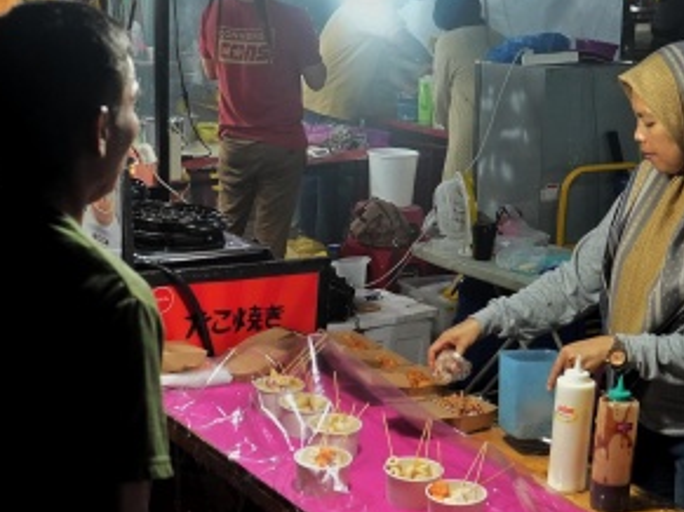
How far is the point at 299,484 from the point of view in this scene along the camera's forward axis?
10.4 feet

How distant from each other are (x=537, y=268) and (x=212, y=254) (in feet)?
5.96

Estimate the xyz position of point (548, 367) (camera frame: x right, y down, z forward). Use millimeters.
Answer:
(582, 313, 3490)

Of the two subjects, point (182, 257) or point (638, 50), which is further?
point (638, 50)

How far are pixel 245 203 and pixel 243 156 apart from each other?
1.12 feet

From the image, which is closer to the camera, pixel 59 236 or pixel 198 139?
pixel 59 236

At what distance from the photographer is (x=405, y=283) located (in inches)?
281

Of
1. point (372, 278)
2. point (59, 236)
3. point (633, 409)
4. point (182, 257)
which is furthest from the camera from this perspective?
point (372, 278)

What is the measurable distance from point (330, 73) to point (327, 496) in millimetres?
7604

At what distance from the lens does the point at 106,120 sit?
220cm

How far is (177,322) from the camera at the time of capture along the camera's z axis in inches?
171

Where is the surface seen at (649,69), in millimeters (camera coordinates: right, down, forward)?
(869, -527, 3473)

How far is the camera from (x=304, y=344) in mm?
4146

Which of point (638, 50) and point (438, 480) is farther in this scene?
point (638, 50)

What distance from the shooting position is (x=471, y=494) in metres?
3.00

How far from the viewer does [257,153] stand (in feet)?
25.1

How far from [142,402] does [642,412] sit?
6.12 feet

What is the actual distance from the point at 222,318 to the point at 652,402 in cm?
168

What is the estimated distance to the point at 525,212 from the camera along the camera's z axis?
21.9 ft

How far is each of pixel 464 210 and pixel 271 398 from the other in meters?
2.92

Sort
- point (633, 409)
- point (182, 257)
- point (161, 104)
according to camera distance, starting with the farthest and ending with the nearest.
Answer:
point (161, 104) > point (182, 257) > point (633, 409)

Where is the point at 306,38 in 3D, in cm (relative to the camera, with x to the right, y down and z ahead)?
(-22, -135, 762)

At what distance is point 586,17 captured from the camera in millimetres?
10690
